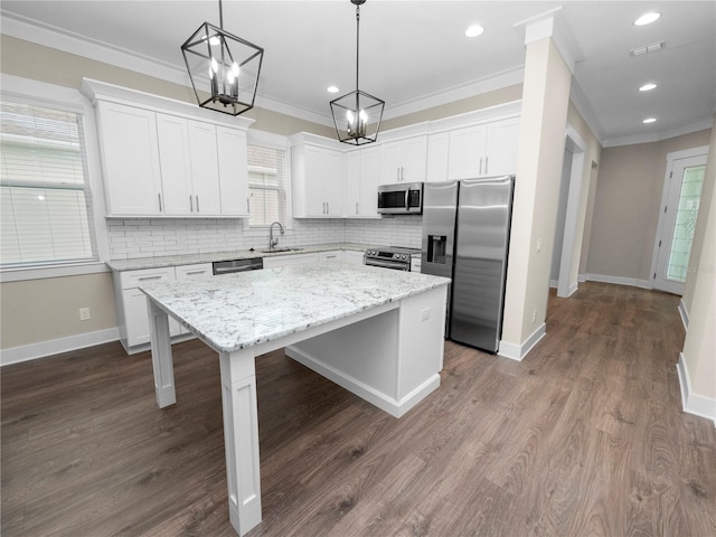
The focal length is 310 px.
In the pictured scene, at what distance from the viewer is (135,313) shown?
119 inches

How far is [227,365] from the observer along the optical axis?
3.96 feet

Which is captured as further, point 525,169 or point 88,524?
point 525,169

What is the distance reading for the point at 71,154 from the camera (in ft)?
9.95

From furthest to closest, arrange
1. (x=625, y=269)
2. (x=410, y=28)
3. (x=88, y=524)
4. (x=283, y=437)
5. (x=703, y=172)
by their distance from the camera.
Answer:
(x=625, y=269)
(x=703, y=172)
(x=410, y=28)
(x=283, y=437)
(x=88, y=524)

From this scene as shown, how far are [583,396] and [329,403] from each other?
1.97 m

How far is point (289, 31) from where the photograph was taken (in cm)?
283

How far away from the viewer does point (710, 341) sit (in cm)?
217

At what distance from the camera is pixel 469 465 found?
5.78ft

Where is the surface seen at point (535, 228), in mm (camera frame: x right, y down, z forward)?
(1641, -367, 2908)

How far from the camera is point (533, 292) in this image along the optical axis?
3.17 metres

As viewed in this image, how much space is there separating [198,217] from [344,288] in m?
2.52

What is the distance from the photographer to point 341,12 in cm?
254

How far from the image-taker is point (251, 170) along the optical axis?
436 centimetres

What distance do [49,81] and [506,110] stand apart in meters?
4.34

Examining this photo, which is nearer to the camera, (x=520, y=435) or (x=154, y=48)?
(x=520, y=435)

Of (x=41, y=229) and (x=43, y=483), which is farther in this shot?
(x=41, y=229)

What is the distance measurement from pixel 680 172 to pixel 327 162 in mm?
6100

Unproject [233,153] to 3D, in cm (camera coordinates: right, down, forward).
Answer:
(-150, -138, 378)

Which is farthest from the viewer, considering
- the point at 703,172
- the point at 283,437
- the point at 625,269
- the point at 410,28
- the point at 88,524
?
the point at 625,269

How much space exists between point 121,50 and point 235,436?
3.89 meters

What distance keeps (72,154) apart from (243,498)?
11.5 feet

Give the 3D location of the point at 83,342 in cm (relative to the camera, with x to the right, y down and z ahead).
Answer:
(-280, 76, 320)
